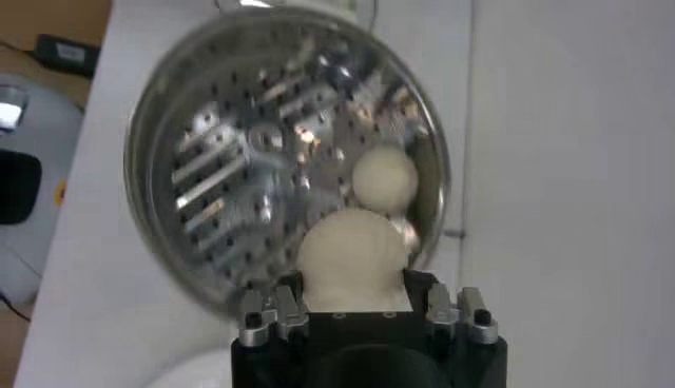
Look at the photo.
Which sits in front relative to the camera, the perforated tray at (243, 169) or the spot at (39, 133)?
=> perforated tray at (243, 169)
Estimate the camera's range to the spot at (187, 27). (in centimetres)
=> 50.9
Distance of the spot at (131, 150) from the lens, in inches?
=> 10.5
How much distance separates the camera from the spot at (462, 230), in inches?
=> 24.1
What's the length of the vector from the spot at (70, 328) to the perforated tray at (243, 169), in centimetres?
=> 30.0
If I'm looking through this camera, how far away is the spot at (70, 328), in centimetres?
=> 41.6
